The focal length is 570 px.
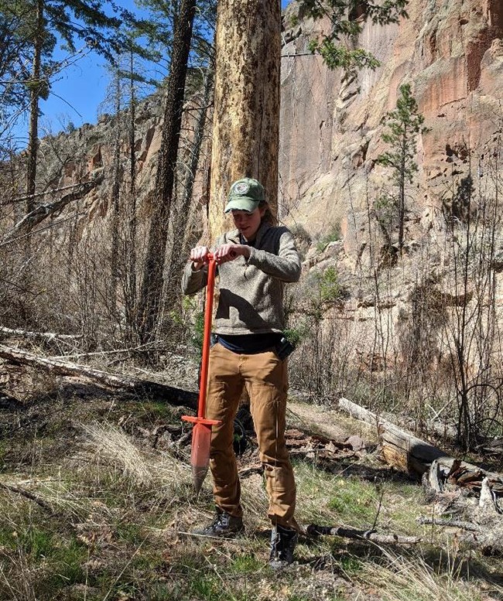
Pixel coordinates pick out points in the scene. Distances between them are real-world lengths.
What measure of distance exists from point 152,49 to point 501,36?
17.1m

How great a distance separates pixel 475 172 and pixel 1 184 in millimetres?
20704

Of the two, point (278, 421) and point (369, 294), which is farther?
point (369, 294)

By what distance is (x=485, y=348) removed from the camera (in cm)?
622

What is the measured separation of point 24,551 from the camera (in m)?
2.77

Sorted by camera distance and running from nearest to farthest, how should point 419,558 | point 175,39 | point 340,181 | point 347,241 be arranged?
point 419,558
point 175,39
point 347,241
point 340,181

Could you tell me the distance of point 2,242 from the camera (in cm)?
606

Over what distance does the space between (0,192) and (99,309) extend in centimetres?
305

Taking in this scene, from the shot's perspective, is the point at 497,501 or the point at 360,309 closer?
the point at 497,501

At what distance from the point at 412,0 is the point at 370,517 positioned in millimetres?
33831

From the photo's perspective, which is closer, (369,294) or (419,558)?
(419,558)

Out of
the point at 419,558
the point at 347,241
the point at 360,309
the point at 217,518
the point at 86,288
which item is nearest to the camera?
the point at 419,558

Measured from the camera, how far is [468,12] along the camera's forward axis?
83.6 feet

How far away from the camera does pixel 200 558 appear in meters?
3.04

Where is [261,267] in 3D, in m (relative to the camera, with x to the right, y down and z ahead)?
(0.05, -0.17, 2.93)

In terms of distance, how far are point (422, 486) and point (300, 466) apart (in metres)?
1.06

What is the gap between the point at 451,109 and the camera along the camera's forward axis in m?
25.2

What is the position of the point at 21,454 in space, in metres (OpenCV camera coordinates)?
(-1.68, 1.12, 4.18)

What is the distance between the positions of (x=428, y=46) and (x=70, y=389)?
2767 cm

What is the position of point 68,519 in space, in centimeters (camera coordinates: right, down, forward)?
(-104, 125, 327)

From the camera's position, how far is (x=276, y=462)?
121 inches

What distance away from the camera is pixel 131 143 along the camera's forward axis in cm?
2091

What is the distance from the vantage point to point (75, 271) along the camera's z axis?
885cm
